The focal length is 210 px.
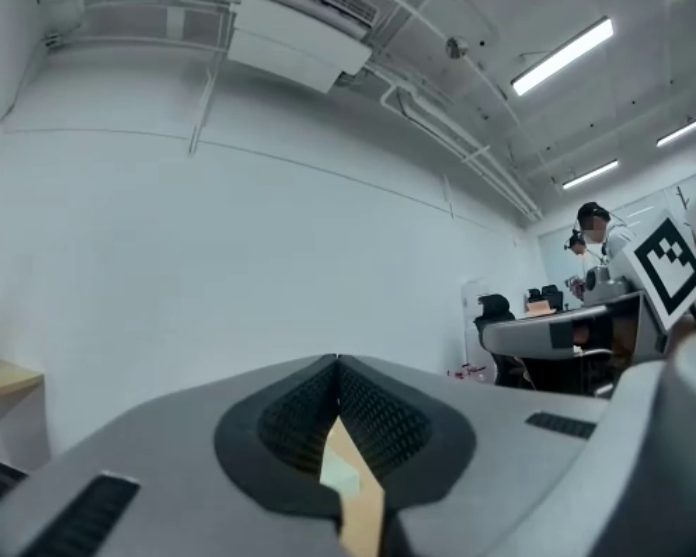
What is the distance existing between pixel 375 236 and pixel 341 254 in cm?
37.3

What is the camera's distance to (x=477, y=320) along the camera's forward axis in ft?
5.184

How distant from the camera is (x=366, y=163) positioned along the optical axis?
1764 millimetres

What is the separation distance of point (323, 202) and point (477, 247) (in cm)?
235.0

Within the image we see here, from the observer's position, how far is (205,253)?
974 millimetres

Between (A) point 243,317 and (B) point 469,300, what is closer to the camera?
(A) point 243,317

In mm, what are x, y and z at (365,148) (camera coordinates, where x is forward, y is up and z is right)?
(1802, 1253, 181)

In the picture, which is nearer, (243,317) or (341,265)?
(243,317)

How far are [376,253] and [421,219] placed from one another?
0.788 metres

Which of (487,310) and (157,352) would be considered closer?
(157,352)

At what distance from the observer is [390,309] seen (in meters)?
1.602

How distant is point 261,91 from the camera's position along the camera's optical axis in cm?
128.6

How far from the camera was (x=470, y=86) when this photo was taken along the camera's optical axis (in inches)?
75.07

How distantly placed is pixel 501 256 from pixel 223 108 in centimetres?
421.2

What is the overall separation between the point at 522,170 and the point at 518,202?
42.34 inches

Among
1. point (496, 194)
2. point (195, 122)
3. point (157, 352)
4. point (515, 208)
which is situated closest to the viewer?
point (157, 352)

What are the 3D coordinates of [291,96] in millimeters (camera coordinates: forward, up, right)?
(1436, 1620, -500)

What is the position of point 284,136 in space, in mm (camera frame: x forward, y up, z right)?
(1340, 1067, -481)

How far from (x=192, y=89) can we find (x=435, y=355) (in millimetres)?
2957

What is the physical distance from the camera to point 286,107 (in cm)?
139.5

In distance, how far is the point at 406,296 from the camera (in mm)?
1716

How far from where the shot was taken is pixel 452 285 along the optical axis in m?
2.135

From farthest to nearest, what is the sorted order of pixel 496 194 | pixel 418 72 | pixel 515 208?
pixel 515 208 → pixel 496 194 → pixel 418 72
